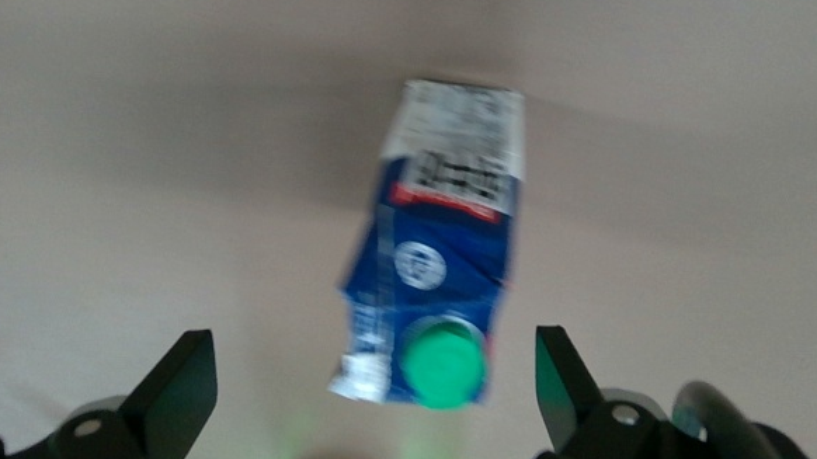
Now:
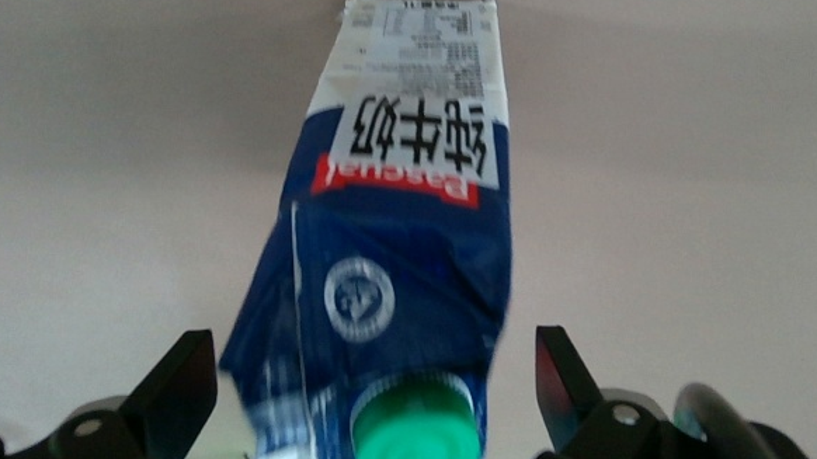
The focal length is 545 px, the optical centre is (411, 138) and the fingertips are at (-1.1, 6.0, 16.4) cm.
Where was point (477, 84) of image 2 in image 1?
[500, 150]
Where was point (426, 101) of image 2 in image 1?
[465, 158]
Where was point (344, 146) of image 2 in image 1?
[410, 179]
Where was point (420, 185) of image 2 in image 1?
[459, 206]
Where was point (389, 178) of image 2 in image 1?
[439, 200]
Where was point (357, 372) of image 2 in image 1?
[415, 307]
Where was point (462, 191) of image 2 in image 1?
[484, 212]
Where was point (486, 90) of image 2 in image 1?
[505, 154]
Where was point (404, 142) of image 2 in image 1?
[450, 180]
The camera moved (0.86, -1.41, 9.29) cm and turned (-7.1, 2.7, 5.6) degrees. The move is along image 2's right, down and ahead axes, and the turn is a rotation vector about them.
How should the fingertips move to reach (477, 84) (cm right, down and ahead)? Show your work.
Match in image 1: (500, 150)
Lens distortion: small
Corrected for the turn = (500, 150) rotated by (7.1, -2.7, -5.6) degrees = (472, 75)
Shift in y = 75 - 84 = -9 px, too small to triangulate
Depth by eye: about 19.5 cm
Right of the camera = (x - centre x) * depth / focal length = (477 - 411) * 19.5 / 545 = 2.4 cm
Down from the camera = (y - centre y) * depth / focal length = (84 - 138) * 19.5 / 545 = -1.9 cm
From the fingertips = (right, down, depth) - fingertips = (2.4, -1.9, 19.5) - (-1.1, 6.0, 16.4) = (3.5, -7.9, 3.1) cm
Would closing now pinch that exact spot? no
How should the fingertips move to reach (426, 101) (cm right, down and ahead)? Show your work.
Match in image 1: (465, 158)
Lens distortion: small
Corrected for the turn = (465, 158) rotated by (7.1, -2.7, -5.6) degrees = (438, 86)
Shift in y = 86 - 101 = -15 px
Pixels from centre = 86 - 138 = -52 px
Depth = (focal length * move down - pixels from centre * move ahead) / shift = (545 * (-1.41) - (-52) * 9.29) / (-15) = (-768.45 - (-483.08)) / (-15) = -285.37 / (-15) = 19.0 cm
Right of the camera = (x - centre x) * depth / focal length = (426 - 411) * 19.0 / 545 = 0.5 cm
Down from the camera = (y - centre y) * depth / focal length = (101 - 138) * 19.0 / 545 = -1.3 cm
From the fingertips = (right, down, depth) - fingertips = (0.5, -1.3, 19.0) - (-1.1, 6.0, 16.4) = (1.6, -7.3, 2.6) cm
Would closing now pinch that exact spot? no
